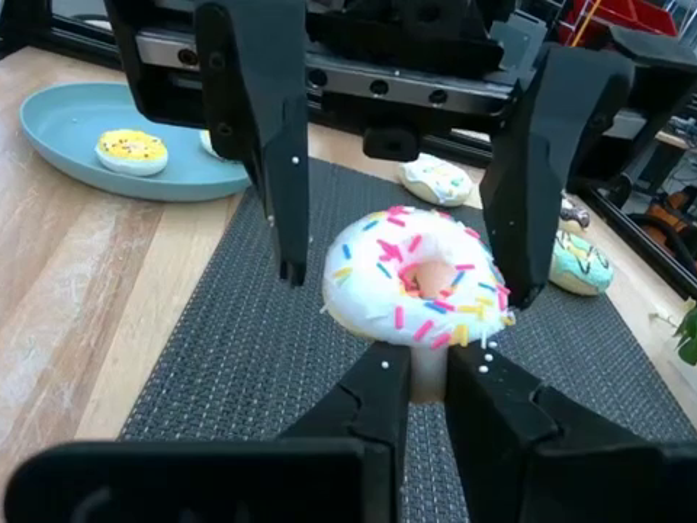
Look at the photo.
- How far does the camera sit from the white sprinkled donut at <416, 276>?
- Around 10.4 centimeters.
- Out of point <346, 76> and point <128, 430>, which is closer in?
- Point <346, 76>.
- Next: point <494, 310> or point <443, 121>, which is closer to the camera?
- Point <494, 310>.
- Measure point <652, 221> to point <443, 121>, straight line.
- Around 291.2 centimeters.
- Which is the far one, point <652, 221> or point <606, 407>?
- Point <652, 221>.
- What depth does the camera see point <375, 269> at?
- Around 9.9 centimeters.
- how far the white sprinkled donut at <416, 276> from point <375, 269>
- Around 1.1 centimeters.
